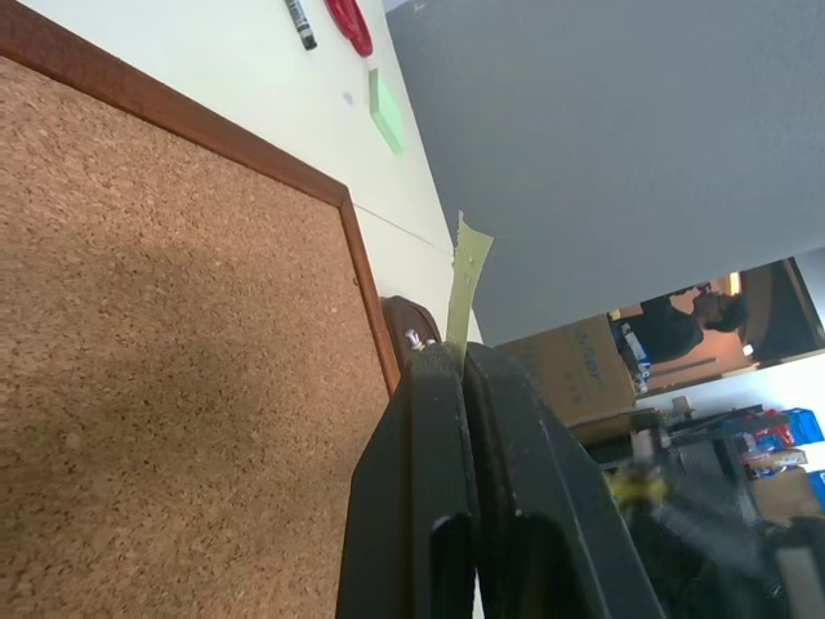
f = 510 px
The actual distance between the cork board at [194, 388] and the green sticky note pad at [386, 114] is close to 40.7 cm.
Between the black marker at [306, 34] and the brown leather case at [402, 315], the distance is 22.0 cm.
